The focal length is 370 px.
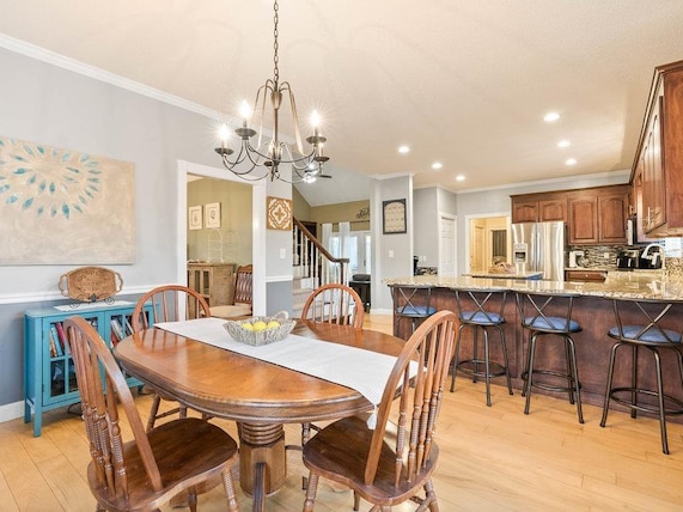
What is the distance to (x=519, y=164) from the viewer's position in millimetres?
5807

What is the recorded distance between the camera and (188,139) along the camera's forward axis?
3499 mm

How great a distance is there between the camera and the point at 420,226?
25.1 feet

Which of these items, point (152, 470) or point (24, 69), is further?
point (24, 69)

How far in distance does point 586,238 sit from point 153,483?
23.7ft

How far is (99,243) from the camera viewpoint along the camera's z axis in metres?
2.89

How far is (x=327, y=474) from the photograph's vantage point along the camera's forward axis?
3.91 feet

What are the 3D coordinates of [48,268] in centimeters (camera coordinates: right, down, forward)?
(-214, 9, 266)

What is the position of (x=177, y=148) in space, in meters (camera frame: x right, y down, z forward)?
(-1.53, -1.00, 3.42)

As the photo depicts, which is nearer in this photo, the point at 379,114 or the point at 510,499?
the point at 510,499

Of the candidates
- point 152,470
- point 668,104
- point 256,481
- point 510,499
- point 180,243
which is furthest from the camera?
point 180,243

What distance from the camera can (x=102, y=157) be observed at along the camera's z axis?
2909 mm

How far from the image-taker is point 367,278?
7917 millimetres

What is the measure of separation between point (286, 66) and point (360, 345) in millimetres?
2252

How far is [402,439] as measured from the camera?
1.12 metres

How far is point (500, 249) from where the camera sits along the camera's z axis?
9.49 metres

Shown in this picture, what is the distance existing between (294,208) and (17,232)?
7.00m

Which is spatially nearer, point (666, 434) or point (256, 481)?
point (256, 481)

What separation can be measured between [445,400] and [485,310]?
0.92 meters

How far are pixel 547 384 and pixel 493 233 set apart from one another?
23.0 feet

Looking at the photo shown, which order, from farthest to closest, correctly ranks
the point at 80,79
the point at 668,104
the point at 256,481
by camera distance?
the point at 80,79 > the point at 668,104 > the point at 256,481

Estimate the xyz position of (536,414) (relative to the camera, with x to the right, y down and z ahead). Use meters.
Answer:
(1.41, 1.15, 2.69)

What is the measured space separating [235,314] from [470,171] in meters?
4.48
